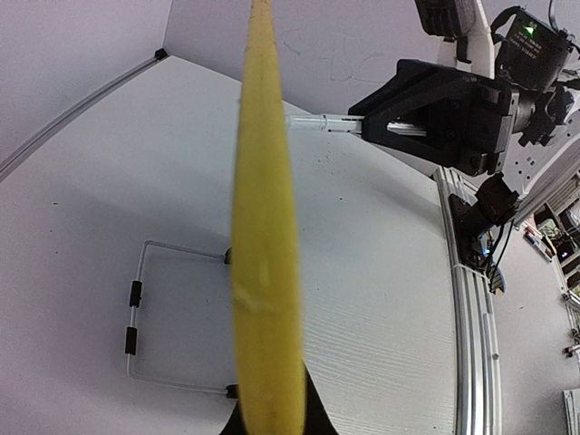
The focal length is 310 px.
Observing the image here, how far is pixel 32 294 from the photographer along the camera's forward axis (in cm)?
24.5

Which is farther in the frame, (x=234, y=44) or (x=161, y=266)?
(x=234, y=44)

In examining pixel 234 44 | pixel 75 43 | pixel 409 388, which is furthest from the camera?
pixel 234 44

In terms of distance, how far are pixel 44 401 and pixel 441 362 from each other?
1.614 ft

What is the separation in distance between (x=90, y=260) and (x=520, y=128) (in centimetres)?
45.9

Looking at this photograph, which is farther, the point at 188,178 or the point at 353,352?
the point at 188,178

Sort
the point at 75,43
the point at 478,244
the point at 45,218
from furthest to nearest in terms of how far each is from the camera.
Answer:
the point at 478,244 → the point at 75,43 → the point at 45,218

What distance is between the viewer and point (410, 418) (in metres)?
0.30

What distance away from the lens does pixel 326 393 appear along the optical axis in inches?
11.78

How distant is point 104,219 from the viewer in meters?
0.33

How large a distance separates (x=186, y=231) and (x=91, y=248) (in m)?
0.12

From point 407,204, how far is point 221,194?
368 mm

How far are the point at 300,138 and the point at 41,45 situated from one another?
48.9cm

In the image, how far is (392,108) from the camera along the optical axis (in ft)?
0.54

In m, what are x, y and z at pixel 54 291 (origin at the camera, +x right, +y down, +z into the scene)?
(-0.241, 0.084, 0.258)

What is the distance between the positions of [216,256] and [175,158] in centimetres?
17.4

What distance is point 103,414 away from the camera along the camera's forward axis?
8.22 inches

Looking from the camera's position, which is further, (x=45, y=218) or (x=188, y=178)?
(x=188, y=178)

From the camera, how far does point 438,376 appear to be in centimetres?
35.6

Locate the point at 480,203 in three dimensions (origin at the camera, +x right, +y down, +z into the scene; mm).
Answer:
(396, -17, 529)

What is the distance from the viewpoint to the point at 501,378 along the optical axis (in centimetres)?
37.9

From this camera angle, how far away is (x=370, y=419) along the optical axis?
0.29 m

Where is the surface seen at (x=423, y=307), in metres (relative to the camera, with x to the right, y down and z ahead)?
(0.218, 0.148, 0.427)
